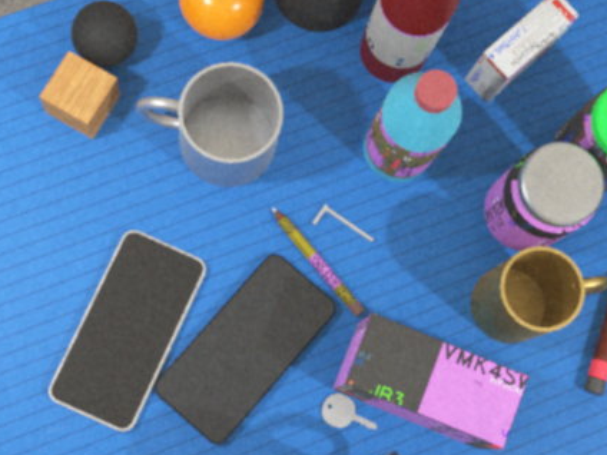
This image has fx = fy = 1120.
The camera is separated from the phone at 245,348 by 93.9 cm.
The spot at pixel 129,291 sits 93.9 cm from the camera.
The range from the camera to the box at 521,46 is 94.8 cm.
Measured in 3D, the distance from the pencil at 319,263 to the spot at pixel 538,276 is 18.8 cm.
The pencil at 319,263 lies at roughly 95.8 cm from the camera.
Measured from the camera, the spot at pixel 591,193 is 88.5 cm away.
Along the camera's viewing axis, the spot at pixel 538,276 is 96.2 cm out.
